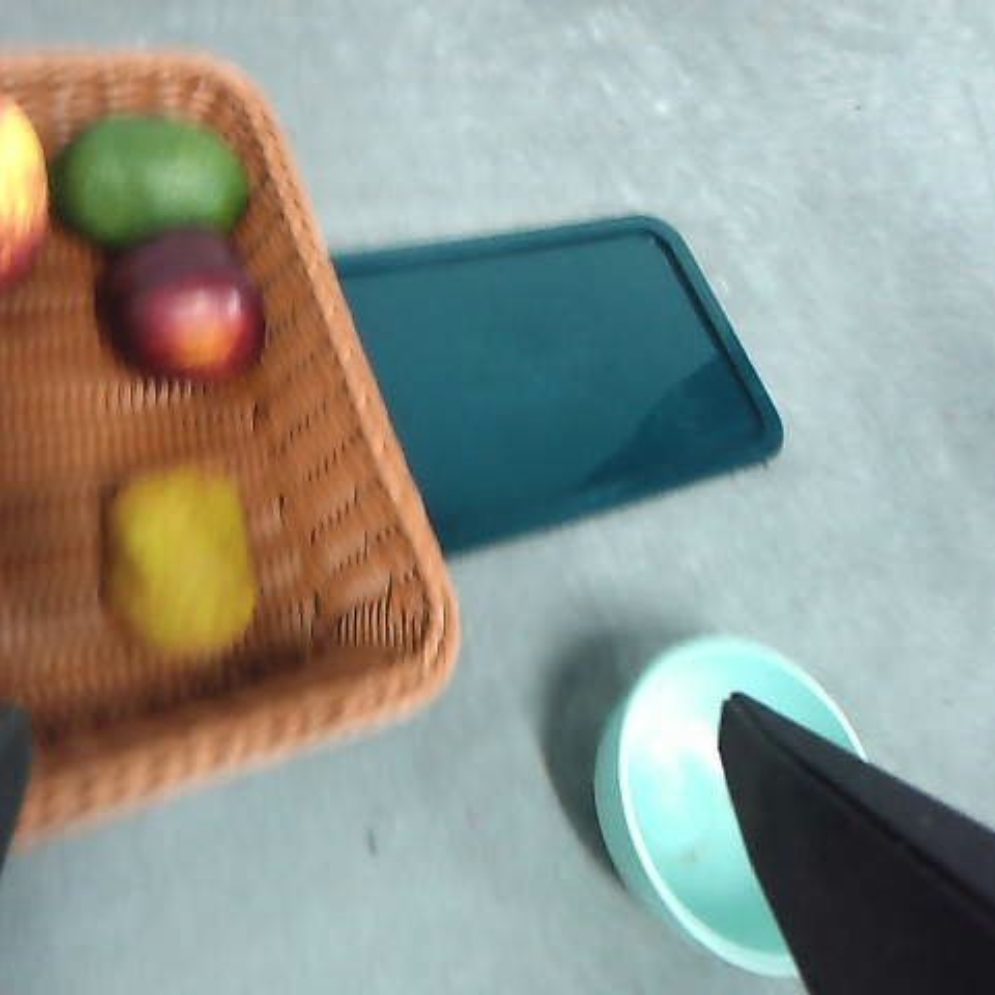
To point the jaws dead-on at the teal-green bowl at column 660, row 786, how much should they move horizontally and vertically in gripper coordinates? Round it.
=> The in-plane displacement from the gripper axis to the teal-green bowl at column 660, row 786 amounts to 12 cm to the right and 20 cm down.
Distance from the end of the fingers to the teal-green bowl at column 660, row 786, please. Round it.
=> The teal-green bowl at column 660, row 786 sits 34 cm from the gripper's fingertips.
